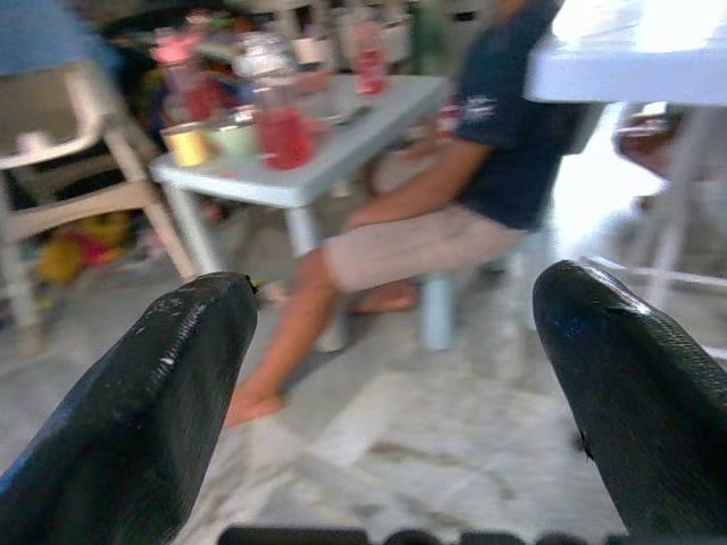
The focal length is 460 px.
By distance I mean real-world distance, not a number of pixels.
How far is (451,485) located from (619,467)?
91.1 centimetres

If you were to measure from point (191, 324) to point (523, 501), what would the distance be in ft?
3.089

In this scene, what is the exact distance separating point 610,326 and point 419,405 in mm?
1012

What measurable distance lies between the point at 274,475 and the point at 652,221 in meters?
0.968

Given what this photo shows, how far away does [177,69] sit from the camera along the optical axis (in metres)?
1.083

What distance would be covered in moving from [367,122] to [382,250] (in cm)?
43.6

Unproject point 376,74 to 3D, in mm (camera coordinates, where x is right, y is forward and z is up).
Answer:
(30, 1343, 573)

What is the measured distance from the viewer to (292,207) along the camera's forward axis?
38.44 inches

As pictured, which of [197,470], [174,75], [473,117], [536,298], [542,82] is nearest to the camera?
[197,470]

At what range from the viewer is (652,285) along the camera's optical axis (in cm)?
93.0

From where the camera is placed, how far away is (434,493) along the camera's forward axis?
886mm

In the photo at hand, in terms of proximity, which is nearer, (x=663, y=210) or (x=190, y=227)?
(x=663, y=210)

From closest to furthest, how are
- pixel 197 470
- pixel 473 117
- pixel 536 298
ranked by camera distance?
pixel 197 470, pixel 536 298, pixel 473 117

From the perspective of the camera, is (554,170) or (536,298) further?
(554,170)

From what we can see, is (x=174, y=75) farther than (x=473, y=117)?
Yes

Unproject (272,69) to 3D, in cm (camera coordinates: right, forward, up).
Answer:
(-18.6, 91.7, 40.0)

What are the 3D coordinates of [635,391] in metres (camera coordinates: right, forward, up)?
(0.040, 0.069, -0.018)

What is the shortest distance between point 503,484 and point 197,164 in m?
0.978

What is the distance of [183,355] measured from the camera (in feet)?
0.223

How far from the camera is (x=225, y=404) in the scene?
3.51 inches

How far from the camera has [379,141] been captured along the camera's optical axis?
44.19 inches

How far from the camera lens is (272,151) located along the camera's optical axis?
3.238ft

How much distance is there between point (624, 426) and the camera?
0.238ft
